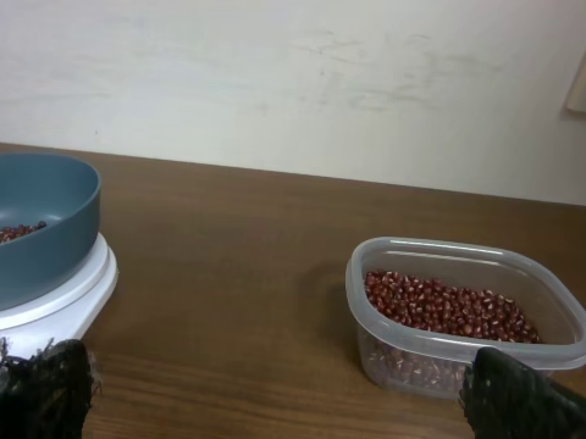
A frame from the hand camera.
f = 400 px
estimated depth of the surface at (x=512, y=349)	23.6 cm.
camera-nearest of the surface at (x=56, y=49) and the surface at (x=475, y=289)	The surface at (x=475, y=289).
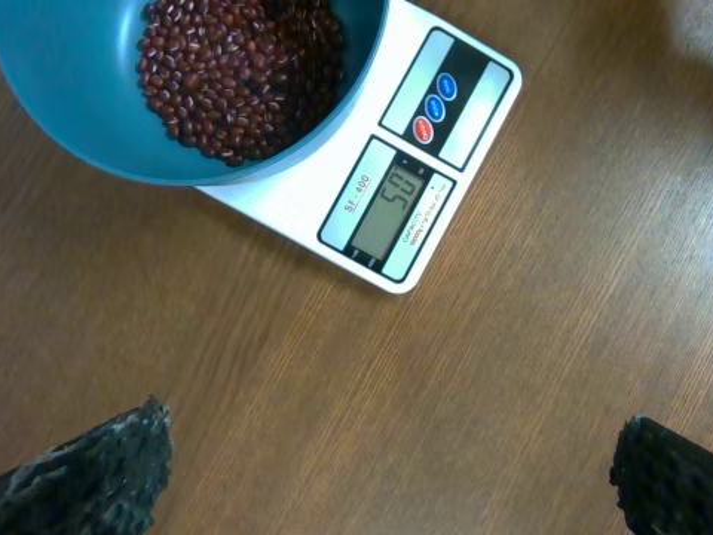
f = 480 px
estimated depth of the surface at (x=223, y=128)	26.3 cm.
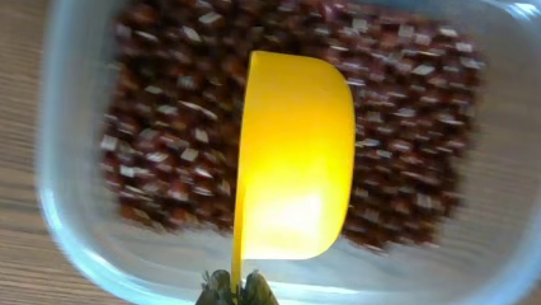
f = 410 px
estimated depth of the surface at (x=221, y=243)	19.8 cm.
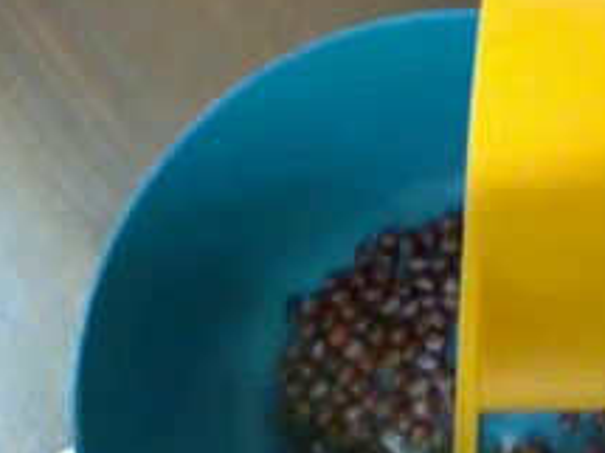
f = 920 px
estimated depth of the surface at (x=237, y=105)	25.0 cm.
